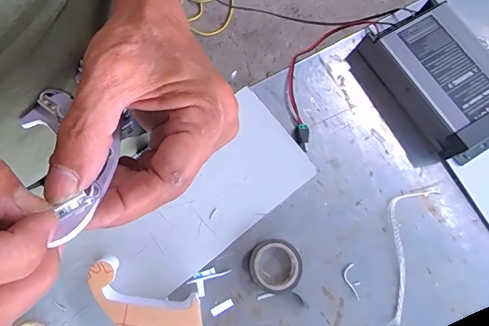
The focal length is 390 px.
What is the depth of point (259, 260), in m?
0.419
